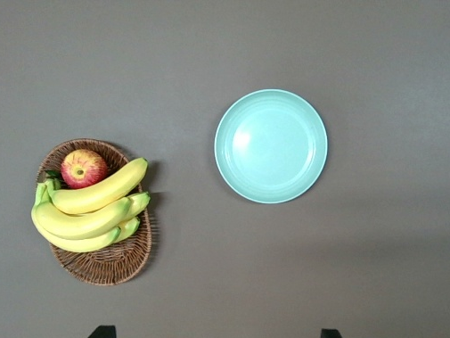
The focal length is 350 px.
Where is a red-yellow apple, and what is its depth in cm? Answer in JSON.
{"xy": [84, 169], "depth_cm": 59.4}
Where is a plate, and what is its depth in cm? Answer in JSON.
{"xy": [270, 142], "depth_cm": 62.8}
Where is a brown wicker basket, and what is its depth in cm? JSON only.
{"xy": [111, 265], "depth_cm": 68.6}
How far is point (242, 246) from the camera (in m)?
0.67
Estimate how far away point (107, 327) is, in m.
0.14
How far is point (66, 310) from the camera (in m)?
0.72
